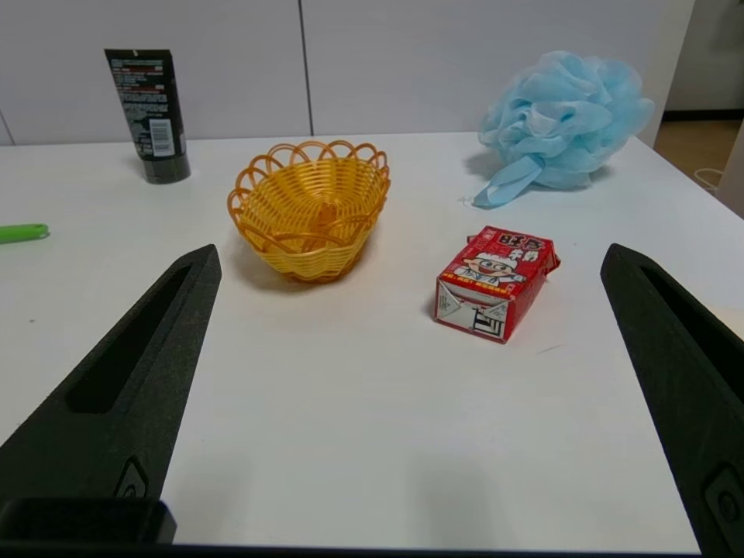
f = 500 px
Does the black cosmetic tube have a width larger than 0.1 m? no
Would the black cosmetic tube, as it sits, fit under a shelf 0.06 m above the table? no
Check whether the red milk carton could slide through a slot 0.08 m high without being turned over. yes
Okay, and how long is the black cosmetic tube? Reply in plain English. The object referred to as the black cosmetic tube is roughly 0.129 m long.
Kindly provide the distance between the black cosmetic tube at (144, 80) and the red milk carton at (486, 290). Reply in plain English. As the crow flies, the black cosmetic tube at (144, 80) to the red milk carton at (486, 290) is 0.393 m.
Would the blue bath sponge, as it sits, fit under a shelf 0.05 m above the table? no
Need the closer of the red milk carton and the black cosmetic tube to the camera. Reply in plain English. Of the red milk carton and the black cosmetic tube, the camera is closer to the red milk carton.
